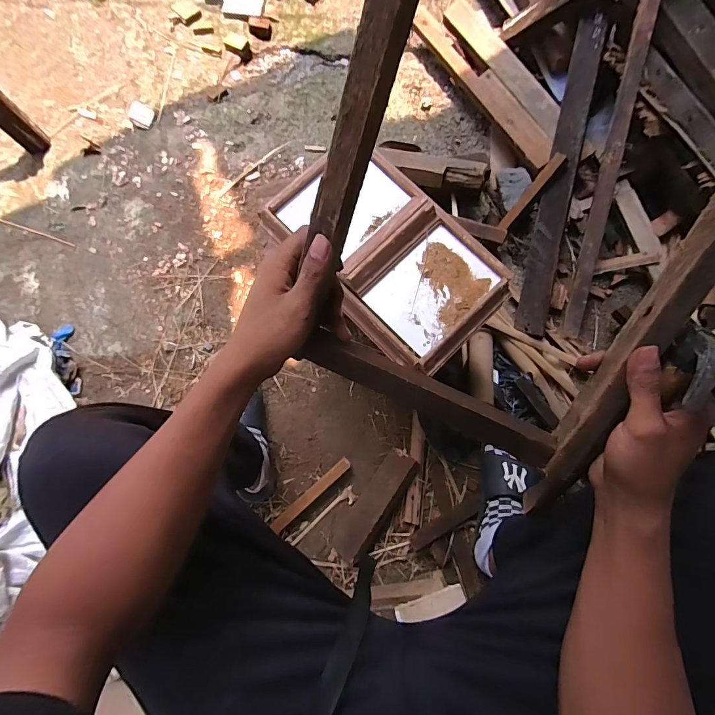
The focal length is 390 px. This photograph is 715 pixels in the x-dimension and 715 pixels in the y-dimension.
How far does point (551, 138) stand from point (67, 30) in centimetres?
138.7

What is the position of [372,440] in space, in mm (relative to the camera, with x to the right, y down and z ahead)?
(34, 186, 841)

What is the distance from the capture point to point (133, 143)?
1.07m

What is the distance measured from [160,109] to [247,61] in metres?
0.28

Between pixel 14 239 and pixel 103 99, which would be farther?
pixel 103 99

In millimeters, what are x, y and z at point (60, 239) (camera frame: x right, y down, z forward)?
(-741, -291, 1013)

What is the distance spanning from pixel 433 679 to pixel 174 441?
0.35 meters

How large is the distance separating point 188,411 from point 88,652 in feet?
0.54

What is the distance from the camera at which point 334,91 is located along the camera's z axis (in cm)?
107.4

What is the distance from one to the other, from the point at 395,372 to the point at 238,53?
1.23 m

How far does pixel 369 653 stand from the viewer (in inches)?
15.52

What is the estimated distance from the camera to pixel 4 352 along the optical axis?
86.9cm

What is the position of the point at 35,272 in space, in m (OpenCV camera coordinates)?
(-0.784, -0.202, 0.988)

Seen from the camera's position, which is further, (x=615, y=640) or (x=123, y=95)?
(x=123, y=95)

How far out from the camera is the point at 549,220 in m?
0.81

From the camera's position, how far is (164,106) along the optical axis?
110.2cm

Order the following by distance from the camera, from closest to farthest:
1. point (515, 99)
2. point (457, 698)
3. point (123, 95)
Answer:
point (457, 698)
point (515, 99)
point (123, 95)

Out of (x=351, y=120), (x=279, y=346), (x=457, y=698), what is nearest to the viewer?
(x=351, y=120)

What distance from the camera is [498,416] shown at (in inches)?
13.59

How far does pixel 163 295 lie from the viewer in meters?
0.95

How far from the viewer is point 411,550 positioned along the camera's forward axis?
77.4cm

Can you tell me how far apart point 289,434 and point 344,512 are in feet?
0.68

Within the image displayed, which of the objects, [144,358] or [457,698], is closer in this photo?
[457,698]
